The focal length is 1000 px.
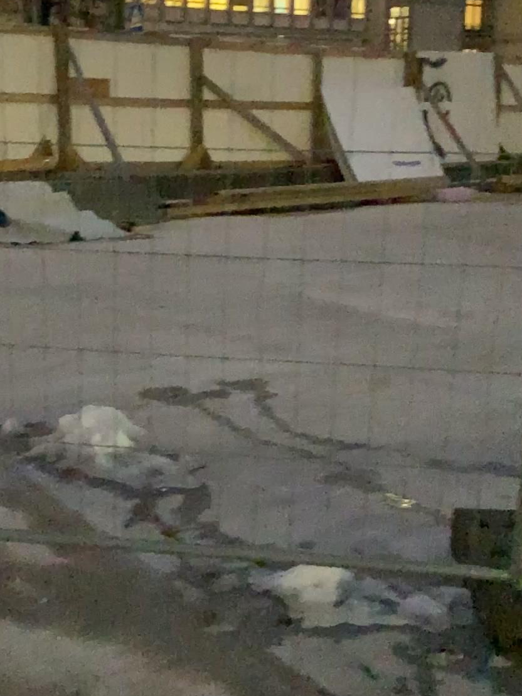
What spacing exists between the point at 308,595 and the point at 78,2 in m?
1.82

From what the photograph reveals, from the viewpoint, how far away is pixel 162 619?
9.52ft

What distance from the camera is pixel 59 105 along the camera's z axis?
107 inches

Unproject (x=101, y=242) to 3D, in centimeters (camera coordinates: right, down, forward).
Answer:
(-45, -30, 277)

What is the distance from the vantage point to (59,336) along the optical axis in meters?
2.88

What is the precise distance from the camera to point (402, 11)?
2.56 metres

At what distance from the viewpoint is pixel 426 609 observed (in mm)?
3011

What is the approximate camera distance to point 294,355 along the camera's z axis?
2.78 meters

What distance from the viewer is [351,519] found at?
3.59 meters

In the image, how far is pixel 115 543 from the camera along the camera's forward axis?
132 inches

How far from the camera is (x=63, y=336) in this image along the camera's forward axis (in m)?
2.87

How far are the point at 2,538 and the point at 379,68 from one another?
77.0 inches

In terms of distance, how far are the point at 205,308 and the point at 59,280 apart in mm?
430

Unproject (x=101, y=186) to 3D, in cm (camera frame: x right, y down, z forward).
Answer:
(-44, -45, 276)

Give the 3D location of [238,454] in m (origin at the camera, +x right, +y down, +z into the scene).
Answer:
(-0.10, 0.44, 4.16)
